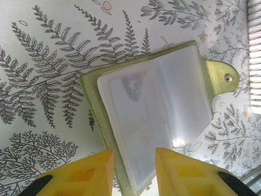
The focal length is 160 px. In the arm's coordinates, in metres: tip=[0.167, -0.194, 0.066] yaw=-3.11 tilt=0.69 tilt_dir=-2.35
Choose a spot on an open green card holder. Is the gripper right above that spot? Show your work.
Open green card holder: pixel (163, 102)
Going straight down, the gripper lands at: (119, 147)
Offset right in the image ≈ 0.054 m
Offset up in the image ≈ 0.029 m
Image right, in the arm's axes = (cos(yaw), sin(yaw)) = (cos(-3.11), sin(-3.11)) = (-1.000, -0.032)
Image up, in the arm's axes = (-sin(yaw), cos(yaw)) = (0.032, -1.000)
Move = offset right × image right + offset up × image up = 0.054 × (-1.000, -0.032) + 0.029 × (0.032, -1.000) = (-0.053, -0.031) m
New position = tip + move = (0.167, -0.194) + (-0.053, -0.031) = (0.114, -0.225) m
Distance to move = √((-0.053)² + (-0.031)²) = 0.061 m
Lined up (within 0.02 m)? 0.061 ≥ 0.02, so no
